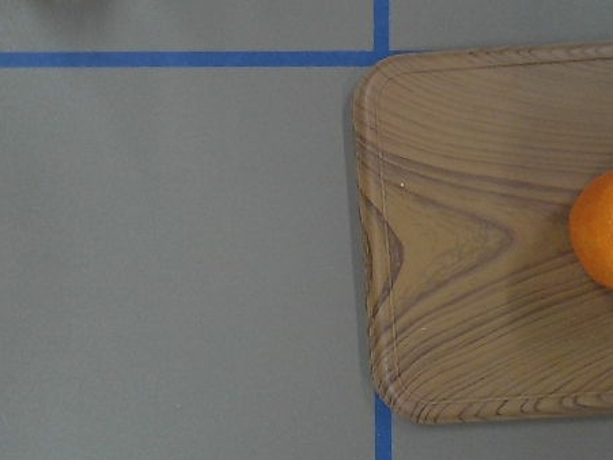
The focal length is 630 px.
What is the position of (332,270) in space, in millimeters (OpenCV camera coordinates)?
(16, 24, 382)

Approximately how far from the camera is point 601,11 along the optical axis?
39.3 cm

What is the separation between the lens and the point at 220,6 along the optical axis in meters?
0.398

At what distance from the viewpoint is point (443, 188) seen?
37.4 centimetres

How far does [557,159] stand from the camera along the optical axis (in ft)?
1.230

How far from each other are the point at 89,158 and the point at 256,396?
17.9 cm

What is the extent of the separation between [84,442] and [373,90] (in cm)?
27.1

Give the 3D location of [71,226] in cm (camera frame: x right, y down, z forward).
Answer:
(-14.5, -0.2, 38.7)

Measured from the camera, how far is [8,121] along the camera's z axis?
393 mm

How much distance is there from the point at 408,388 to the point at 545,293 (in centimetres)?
9.6

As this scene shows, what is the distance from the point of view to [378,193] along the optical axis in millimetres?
375

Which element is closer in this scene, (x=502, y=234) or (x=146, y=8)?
(x=502, y=234)

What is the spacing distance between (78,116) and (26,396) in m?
0.174

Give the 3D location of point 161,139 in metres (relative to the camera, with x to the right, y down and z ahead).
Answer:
(-0.091, -0.056, 0.391)

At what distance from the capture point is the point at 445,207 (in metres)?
0.373

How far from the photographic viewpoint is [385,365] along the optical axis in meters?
0.368

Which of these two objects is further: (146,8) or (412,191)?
(146,8)

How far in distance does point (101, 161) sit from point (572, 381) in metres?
0.308

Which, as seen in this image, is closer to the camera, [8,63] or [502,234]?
[502,234]

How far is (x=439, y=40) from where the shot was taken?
393 millimetres

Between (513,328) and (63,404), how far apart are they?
269 millimetres
